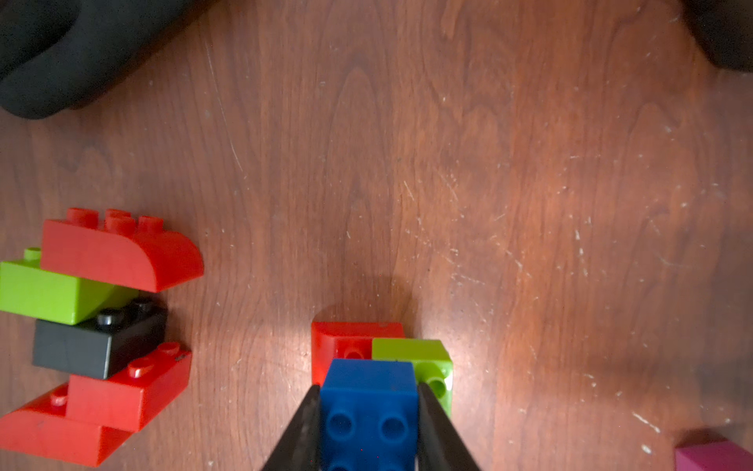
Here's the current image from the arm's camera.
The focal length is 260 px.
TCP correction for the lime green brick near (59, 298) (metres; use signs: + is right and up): [-0.129, +0.020]
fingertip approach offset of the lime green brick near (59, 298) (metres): 0.025
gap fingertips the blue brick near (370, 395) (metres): 0.019
